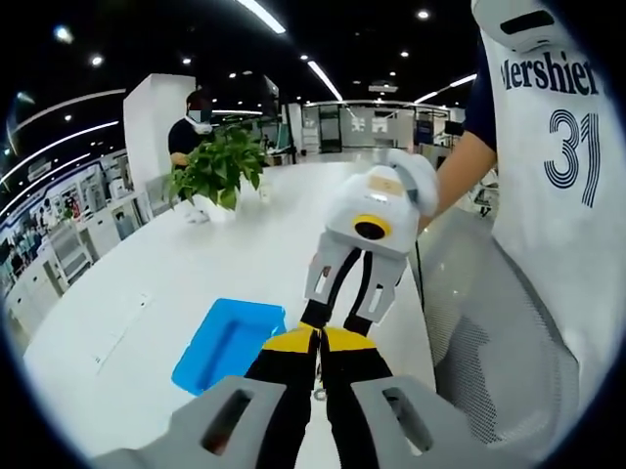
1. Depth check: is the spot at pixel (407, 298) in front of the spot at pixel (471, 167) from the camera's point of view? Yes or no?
no
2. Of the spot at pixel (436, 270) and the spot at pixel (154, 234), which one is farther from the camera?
the spot at pixel (154, 234)
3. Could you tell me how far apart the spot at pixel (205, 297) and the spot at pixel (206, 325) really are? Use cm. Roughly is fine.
~13 centimetres
